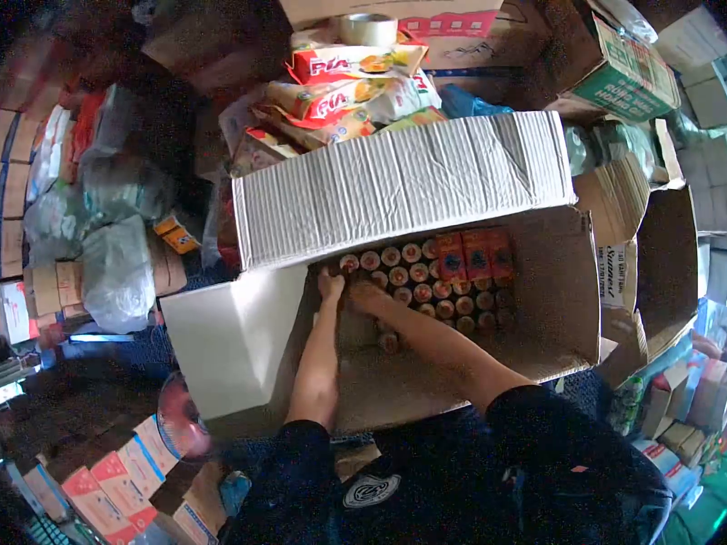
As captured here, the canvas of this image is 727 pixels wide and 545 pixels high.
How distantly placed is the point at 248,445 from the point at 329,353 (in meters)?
0.205

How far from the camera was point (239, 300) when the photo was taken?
35.4 cm

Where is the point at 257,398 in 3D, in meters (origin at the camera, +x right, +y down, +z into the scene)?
(-0.159, 0.187, 0.365)

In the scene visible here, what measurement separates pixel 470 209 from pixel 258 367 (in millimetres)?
362

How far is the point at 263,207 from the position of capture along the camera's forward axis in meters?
0.346

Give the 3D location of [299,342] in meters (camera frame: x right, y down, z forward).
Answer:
(-0.115, 0.125, 0.481)

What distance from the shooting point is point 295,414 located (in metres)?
0.339

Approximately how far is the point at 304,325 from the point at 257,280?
0.182 meters

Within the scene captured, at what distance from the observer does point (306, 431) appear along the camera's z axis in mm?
328

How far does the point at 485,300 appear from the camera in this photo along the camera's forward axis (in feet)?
2.153

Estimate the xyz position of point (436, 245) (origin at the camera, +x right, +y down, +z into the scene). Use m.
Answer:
(0.172, -0.063, 0.647)

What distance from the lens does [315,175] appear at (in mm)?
332

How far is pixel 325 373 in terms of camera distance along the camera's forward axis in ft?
1.320

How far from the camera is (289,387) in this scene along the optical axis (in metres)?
0.381

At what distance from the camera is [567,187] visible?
29.8cm
